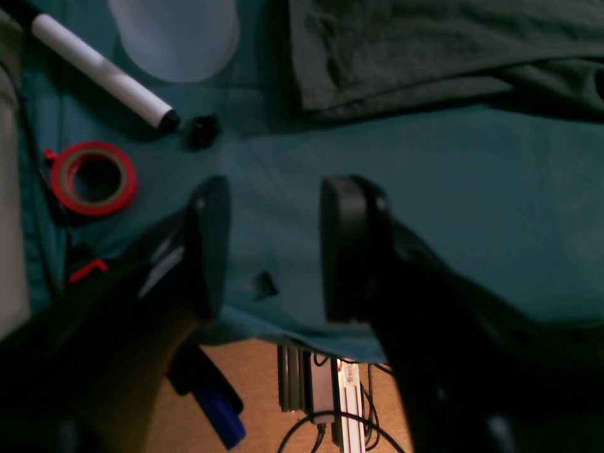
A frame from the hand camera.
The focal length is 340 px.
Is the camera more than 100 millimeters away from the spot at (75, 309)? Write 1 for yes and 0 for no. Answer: 0
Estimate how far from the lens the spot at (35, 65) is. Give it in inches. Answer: Looks like 8.7 inches.
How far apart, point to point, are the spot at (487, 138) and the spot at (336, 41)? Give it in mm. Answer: They're about 138 millimeters apart.
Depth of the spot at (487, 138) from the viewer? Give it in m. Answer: It's about 0.272 meters away.
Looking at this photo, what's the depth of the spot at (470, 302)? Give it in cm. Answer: About 6.6 centimeters from the camera.
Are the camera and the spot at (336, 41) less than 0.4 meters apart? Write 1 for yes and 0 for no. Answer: 1
